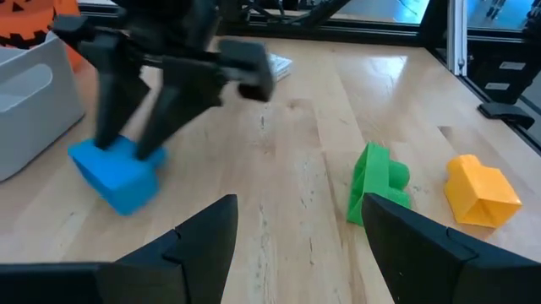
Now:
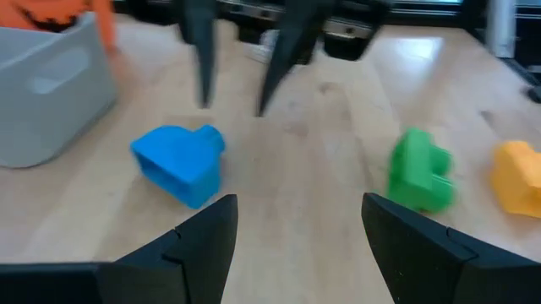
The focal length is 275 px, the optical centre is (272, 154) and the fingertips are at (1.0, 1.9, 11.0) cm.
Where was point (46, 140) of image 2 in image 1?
[13, 154]
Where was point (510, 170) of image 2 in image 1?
[463, 182]
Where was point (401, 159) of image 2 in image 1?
[362, 173]
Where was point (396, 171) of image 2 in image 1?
[358, 185]
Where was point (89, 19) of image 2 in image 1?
[53, 37]
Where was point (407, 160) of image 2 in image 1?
[365, 174]
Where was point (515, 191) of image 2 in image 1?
[465, 202]
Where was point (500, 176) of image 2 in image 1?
[454, 188]
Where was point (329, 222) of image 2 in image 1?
[293, 236]
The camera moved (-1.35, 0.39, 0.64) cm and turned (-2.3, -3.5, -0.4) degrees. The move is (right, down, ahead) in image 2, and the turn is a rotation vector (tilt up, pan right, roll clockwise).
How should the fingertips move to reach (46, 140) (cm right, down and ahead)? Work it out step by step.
Same point in image 1: (13, 154)
Lens distortion: small
Without the rotation = (13, 154) rotated by (2.3, 3.5, 0.4) degrees = (43, 142)
Parallax in x = 43 - 46 = -3 px, too small to triangulate
Estimated depth: about 21.8 cm
Right of the camera: about -18.2 cm
Down from the camera: about -1.1 cm
Offset = (right, down, depth) - fingertips = (-18.2, -1.1, 21.8) - (1.0, 1.9, 11.0) = (-19.2, -3.0, 10.8) cm
Would the fingertips close on that exact spot? no
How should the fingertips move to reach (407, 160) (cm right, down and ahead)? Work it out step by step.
Same point in image 1: (365, 174)
Lens distortion: small
Without the rotation = (365, 174) rotated by (2.3, 3.5, 0.4) degrees = (384, 164)
Parallax in x = 384 - 407 = -23 px
Pixels from centre = 384 - 272 = 112 px
Depth = (focal length * move right - pixels from centre * move ahead) / parallax = (275 * (-1.35) - 112 * 0.64) / (-23) = (-371.25 - 71.68) / (-23) = -442.93 / (-23) = 19.3 cm
Right of the camera = (x - centre x) * depth / focal length = (407 - 272) * 19.3 / 275 = 9.5 cm
Down from the camera = (y - centre y) * depth / focal length = (160 - 154) * 19.3 / 275 = 0.4 cm
Offset = (right, down, depth) - fingertips = (9.5, 0.4, 19.3) - (1.0, 1.9, 11.0) = (8.5, -1.5, 8.3) cm
Would the fingertips close on that exact spot? no
